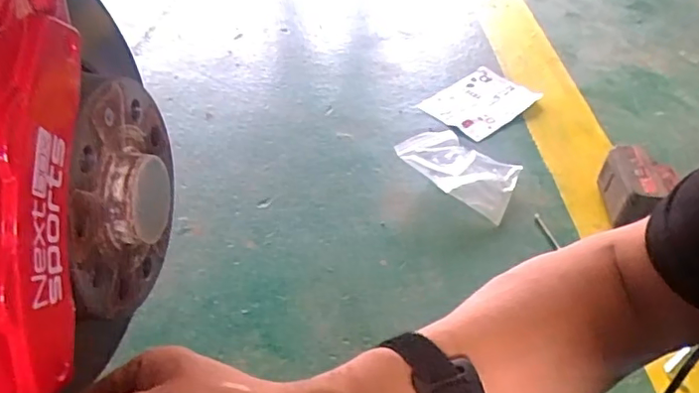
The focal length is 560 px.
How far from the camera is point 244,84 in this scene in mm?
1015

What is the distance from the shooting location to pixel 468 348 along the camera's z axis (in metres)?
0.30

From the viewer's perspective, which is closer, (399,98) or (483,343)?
(483,343)

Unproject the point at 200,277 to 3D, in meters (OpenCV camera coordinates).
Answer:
(-0.188, 0.102, 0.708)

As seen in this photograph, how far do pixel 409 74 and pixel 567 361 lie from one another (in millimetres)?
794

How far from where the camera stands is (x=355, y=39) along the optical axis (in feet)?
3.71

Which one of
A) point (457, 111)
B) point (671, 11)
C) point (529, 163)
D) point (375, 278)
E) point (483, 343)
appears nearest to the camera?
point (483, 343)

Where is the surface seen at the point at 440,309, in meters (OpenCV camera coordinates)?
(0.111, 0.138, 0.690)

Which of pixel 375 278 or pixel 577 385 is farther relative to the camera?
pixel 375 278

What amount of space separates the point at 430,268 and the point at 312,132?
328 millimetres

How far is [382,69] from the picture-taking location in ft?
3.44

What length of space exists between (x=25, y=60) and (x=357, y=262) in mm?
549

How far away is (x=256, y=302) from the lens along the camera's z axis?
684 mm

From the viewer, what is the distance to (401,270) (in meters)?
0.72

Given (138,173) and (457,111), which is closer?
(138,173)

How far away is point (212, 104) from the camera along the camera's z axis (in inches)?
38.23

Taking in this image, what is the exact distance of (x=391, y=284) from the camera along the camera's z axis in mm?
707

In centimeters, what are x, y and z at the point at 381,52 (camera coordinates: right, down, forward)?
(6.2, -27.9, 108.7)

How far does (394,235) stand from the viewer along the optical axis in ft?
2.50

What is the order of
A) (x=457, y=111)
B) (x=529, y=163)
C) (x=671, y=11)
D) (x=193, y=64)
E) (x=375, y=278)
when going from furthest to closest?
1. (x=671, y=11)
2. (x=193, y=64)
3. (x=457, y=111)
4. (x=529, y=163)
5. (x=375, y=278)

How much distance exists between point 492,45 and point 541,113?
21.7 centimetres

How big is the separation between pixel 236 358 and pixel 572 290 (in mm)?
419

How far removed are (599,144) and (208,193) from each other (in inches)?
24.56
